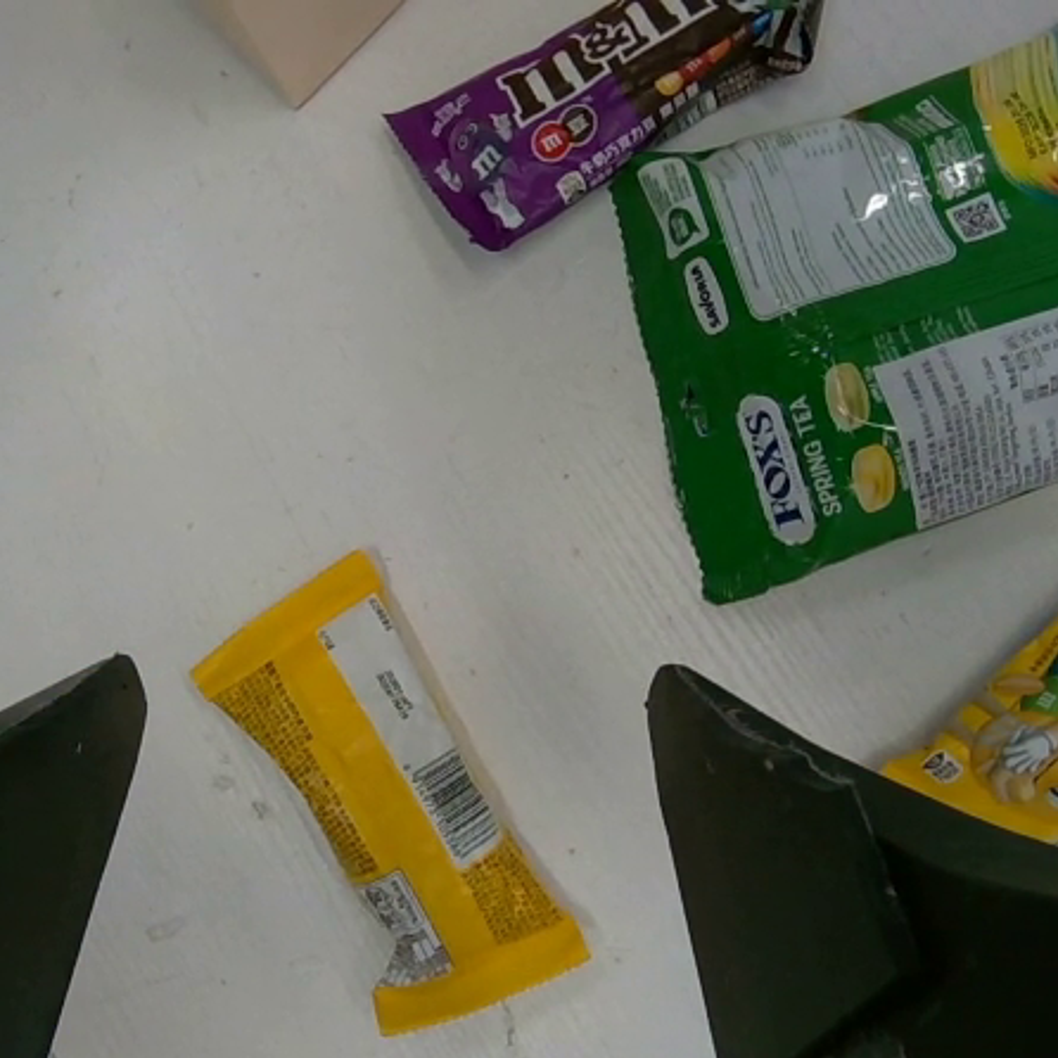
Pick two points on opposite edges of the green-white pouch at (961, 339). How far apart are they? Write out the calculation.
Real size ≈ 12.4 cm
Opposite edges: (882, 102), (1014, 495)
Size in pixels = √((1014 - 882)² + (495 - 102)²) = 415 px
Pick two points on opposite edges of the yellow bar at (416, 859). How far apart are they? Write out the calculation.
Real size ≈ 13.3 cm
Opposite edges: (280, 604), (492, 1001)
Size in pixels = √((492 - 280)² + (1001 - 604)²) = 450 px
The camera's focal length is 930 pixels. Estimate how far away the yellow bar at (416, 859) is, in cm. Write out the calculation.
Distance = focal length · real size / size in pixels = 930 · 13.3 / 450 = 27.5 cm
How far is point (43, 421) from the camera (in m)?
0.319
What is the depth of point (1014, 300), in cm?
24.7
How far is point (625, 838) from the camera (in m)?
0.284
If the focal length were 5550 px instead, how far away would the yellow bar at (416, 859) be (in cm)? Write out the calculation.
Distance = focal length · real size / size in pixels = 5550 · 13.3 / 450 = 164.0 cm
